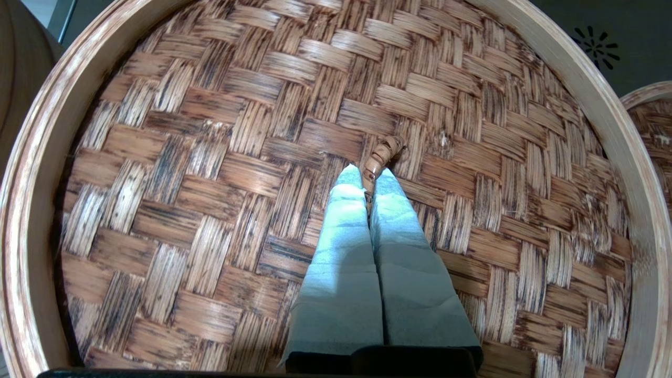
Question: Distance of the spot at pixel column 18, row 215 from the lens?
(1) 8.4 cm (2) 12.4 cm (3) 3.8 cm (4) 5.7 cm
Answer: 2

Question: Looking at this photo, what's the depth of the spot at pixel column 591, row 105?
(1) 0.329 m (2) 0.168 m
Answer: 2

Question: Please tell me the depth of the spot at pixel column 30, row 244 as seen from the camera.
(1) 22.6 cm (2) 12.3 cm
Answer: 2

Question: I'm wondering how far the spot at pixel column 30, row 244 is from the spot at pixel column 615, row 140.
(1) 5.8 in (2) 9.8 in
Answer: 2

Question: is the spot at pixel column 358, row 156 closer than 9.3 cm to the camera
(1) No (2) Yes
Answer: 1

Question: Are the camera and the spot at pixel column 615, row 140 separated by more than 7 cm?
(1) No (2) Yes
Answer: 2

